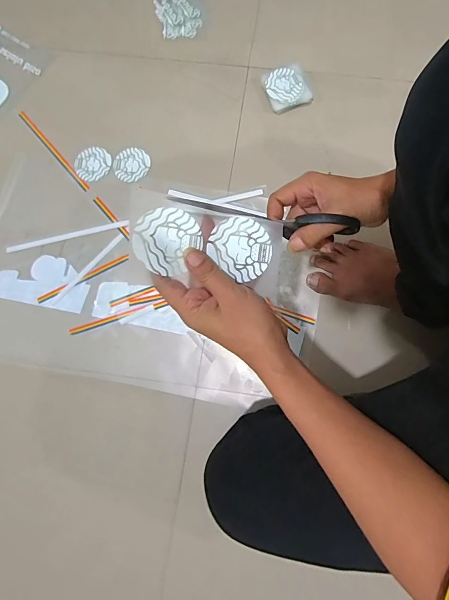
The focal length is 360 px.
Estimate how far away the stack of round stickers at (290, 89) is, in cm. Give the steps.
Edge pixels: (277, 68), (295, 108)
Actual size: about 8.3 cm
Size in the image = sqrt((295 - 277)^2 + (108 - 68)^2) = 44 px
Depth = focal length * actual size / size in the image = 360 * 8.3 / 44 = 67.9 cm
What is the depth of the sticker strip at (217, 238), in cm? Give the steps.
Edge pixels: (129, 227), (280, 256)
Actual size: about 15.7 cm
Size in the image = sqrt((280 - 129)^2 + (256 - 227)^2) = 154 px
Depth = focal length * actual size / size in the image = 360 * 15.7 / 154 = 36.7 cm
